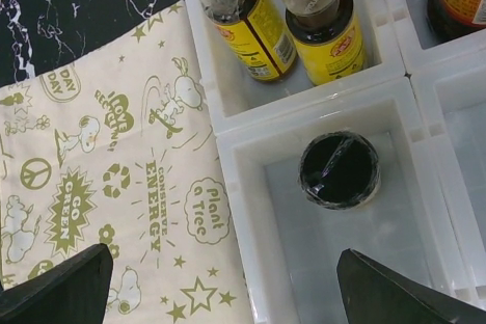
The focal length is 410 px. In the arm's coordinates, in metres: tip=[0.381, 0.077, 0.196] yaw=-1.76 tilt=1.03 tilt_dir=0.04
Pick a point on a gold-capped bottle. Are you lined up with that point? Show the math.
Gold-capped bottle: pixel (236, 3)
Where the gripper would land, going straight down: (308, 256)
Error right in the picture ≈ -0.014 m
Error up in the picture ≈ 0.142 m
Picture right, in the arm's axes = (cos(yaw), sin(yaw)) = (cos(-1.76), sin(-1.76)) = (-0.188, -0.982)
Picture up, in the arm's axes = (-sin(yaw), cos(yaw)) = (0.982, -0.188)
Move = error right * picture right + error up * picture up = -0.014 * (-0.188, -0.982) + 0.142 * (0.982, -0.188) = (0.142, -0.013) m
New position = tip + move = (0.381, 0.077) + (0.142, -0.013) = (0.523, 0.064) m
Distance to move = sqrt(0.142^2 + (-0.013)^2) = 0.143 m
Lined up (within 0.02 m)? 0.143 >= 0.02, so no
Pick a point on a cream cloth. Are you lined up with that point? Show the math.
Cream cloth: pixel (92, 152)
Where the gripper would land, going straight down: (308, 256)
Error right in the picture ≈ -0.185 m
Error up in the picture ≈ 0.096 m
Picture right, in the arm's axes = (cos(yaw), sin(yaw)) = (cos(-1.76), sin(-1.76)) = (-0.188, -0.982)
Picture up, in the arm's axes = (-sin(yaw), cos(yaw)) = (0.982, -0.188)
Move = error right * picture right + error up * picture up = -0.185 * (-0.188, -0.982) + 0.096 * (0.982, -0.188) = (0.129, 0.164) m
New position = tip + move = (0.381, 0.077) + (0.129, 0.164) = (0.510, 0.241) m
Distance to move = sqrt(0.129^2 + 0.164^2) = 0.209 m
Lined up (within 0.02 m)? 0.209 >= 0.02, so no
